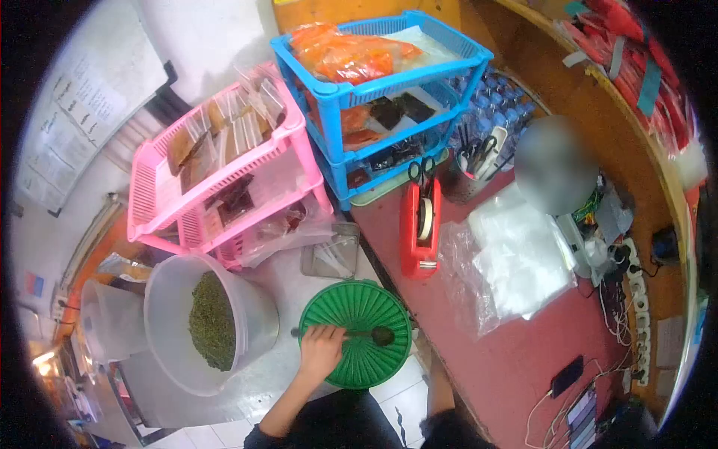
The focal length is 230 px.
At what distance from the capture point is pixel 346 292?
0.498m

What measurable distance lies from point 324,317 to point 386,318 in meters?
0.137

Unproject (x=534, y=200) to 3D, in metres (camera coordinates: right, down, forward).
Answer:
(0.467, -0.099, 0.497)

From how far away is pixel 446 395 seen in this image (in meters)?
0.408

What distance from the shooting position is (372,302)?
489 millimetres

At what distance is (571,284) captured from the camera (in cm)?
42.7

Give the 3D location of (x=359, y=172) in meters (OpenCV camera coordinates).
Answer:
(-0.009, -0.145, 0.514)

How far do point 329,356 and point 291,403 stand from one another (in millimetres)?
121

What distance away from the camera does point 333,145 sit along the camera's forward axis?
297 mm

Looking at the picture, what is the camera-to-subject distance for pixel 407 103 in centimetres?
41.6

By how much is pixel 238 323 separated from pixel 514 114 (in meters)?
0.771

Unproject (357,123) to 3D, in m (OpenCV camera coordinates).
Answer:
(-0.011, -0.212, 0.395)

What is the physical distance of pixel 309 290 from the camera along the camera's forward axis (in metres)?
0.500

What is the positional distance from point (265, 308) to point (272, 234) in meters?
0.191

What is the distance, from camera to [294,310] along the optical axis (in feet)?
1.622

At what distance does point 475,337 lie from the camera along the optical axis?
1.424 feet
